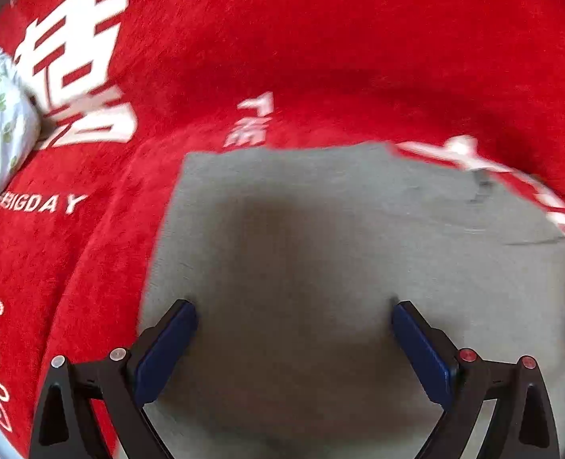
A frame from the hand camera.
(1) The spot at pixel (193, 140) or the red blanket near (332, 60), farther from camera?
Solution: The spot at pixel (193, 140) is deeper.
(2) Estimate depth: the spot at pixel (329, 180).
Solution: 0.17 metres.
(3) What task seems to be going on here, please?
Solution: Possibly folding or picking up cloth
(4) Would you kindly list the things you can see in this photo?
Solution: I can see a greyish-green cloth, a red fabric with white markings, part of a pale patterned item at the left edge, and two dark gripper fingers with blue pads.
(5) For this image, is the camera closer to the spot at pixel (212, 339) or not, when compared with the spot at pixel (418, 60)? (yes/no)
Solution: Yes.
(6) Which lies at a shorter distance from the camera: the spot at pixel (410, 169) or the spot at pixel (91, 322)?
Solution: The spot at pixel (91, 322) is in front.
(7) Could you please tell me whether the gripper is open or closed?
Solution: The gripper is open, with its two fingers spread apart.
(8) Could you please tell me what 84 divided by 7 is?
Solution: It is 12
